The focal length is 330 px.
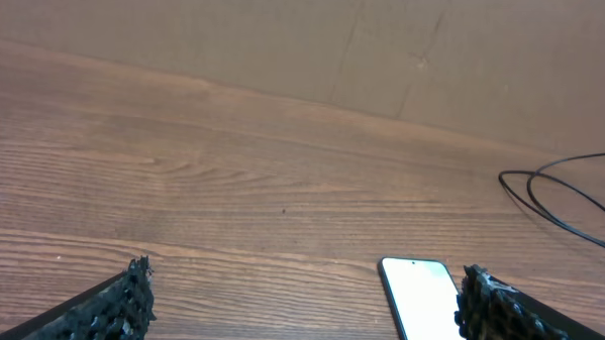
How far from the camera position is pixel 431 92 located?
64.6 centimetres

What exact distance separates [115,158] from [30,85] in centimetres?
20.1

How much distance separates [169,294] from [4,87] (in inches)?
15.01

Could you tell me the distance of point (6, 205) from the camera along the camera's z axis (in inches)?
11.24

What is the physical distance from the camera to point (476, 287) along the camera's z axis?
0.300 feet

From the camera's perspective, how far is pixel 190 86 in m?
0.56

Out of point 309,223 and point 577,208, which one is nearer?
point 309,223

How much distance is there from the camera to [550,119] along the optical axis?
0.71m

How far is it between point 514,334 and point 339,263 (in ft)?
0.83

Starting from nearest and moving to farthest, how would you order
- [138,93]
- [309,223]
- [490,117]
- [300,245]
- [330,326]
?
[330,326]
[300,245]
[309,223]
[138,93]
[490,117]

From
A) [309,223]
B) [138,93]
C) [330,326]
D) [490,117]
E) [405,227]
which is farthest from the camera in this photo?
[490,117]

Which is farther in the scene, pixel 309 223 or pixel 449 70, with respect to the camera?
pixel 449 70

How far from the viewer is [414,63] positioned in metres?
0.61

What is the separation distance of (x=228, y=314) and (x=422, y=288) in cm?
18.2

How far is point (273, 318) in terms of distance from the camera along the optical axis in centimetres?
26.0

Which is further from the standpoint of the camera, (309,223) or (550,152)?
(550,152)

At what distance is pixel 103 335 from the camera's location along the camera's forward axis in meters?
0.08

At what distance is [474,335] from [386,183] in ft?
1.24

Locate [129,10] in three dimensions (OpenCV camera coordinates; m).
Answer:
(-0.273, -0.252, 0.520)

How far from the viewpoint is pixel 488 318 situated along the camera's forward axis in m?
0.08

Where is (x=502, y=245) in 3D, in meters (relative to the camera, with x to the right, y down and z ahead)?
(0.254, 0.096, 0.408)

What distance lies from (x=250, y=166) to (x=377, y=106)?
343 mm

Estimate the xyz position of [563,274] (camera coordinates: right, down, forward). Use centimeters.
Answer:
(32.0, 12.9, 39.1)
